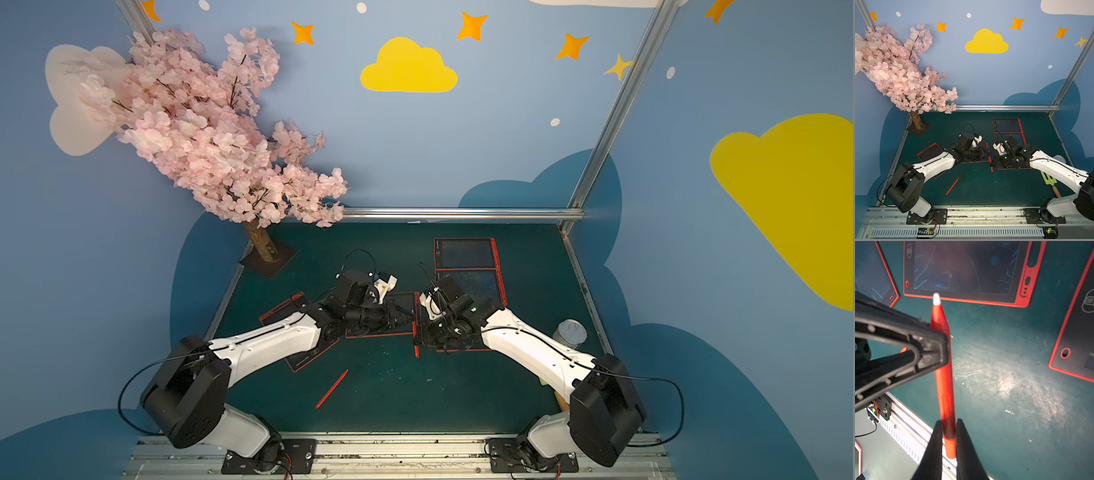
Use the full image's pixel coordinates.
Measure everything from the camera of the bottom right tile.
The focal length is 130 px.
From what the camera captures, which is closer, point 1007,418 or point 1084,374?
point 1084,374

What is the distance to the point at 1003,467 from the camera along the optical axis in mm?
241

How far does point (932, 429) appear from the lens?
0.955 ft

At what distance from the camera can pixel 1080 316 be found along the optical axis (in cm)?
16.4

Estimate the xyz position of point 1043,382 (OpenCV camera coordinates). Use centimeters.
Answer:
(8.2, 2.5, 19.1)

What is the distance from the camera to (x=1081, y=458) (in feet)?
0.644

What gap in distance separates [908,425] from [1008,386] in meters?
0.274

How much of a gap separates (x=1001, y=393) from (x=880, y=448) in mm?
477

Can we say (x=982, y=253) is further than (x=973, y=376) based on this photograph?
No

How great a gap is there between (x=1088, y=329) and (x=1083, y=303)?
25mm

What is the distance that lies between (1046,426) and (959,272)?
0.757 ft

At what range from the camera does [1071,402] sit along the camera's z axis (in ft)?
0.611

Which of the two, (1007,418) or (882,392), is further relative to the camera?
(1007,418)

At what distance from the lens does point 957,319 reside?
21.4 centimetres

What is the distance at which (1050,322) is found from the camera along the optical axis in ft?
0.572

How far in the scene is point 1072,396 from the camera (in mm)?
184

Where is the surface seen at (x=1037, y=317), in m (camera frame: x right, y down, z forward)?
(0.072, -0.048, 0.177)
